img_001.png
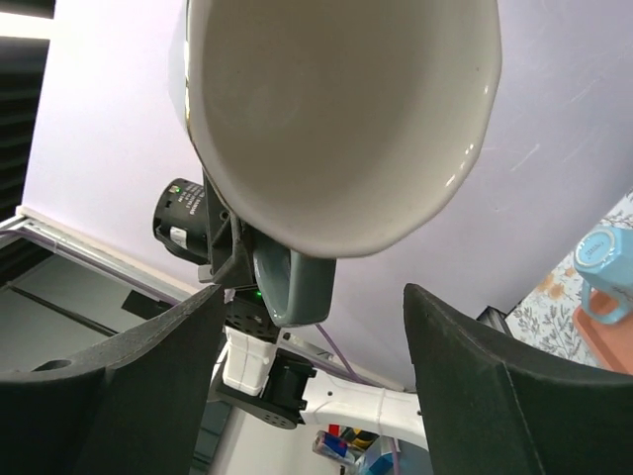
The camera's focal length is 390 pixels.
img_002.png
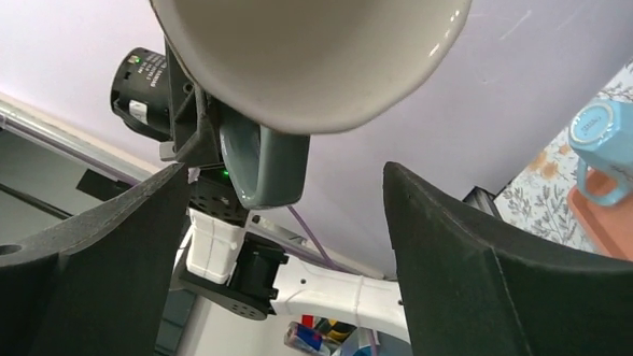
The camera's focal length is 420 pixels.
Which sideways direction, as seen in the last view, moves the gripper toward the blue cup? right
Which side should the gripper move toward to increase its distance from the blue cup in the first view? left
